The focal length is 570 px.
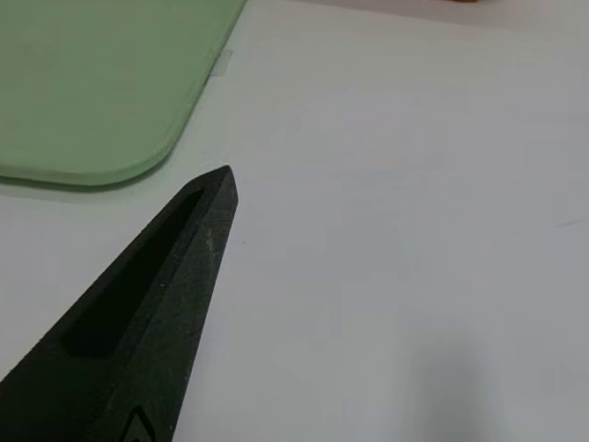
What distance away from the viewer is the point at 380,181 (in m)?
0.28

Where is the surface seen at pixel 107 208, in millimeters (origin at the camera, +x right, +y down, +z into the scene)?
(-78, -6, 264)

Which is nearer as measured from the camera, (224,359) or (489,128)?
(224,359)

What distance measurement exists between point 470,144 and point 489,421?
0.531 ft

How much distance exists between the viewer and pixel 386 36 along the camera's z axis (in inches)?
15.28

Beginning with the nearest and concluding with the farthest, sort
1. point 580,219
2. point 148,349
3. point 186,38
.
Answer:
point 148,349 → point 580,219 → point 186,38

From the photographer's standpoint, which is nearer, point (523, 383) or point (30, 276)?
point (523, 383)

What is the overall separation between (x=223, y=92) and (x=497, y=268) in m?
0.18

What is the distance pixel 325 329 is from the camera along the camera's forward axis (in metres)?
0.22

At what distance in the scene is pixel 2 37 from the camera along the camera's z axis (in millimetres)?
353

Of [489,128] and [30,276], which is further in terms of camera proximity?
[489,128]

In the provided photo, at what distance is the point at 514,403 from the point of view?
0.20m

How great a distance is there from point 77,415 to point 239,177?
215mm

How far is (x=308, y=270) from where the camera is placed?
0.792 ft

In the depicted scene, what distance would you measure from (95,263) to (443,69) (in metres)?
0.24

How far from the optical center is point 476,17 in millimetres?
418

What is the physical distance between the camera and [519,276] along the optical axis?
0.24m

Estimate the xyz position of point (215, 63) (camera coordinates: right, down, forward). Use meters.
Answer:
(-0.045, -0.093, 0.351)

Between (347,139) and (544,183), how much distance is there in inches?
4.24

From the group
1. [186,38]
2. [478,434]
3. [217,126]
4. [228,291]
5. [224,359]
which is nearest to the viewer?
[478,434]

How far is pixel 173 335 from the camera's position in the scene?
9.3 centimetres

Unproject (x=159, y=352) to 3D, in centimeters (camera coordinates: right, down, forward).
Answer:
(-1.9, 1.9, 8.7)
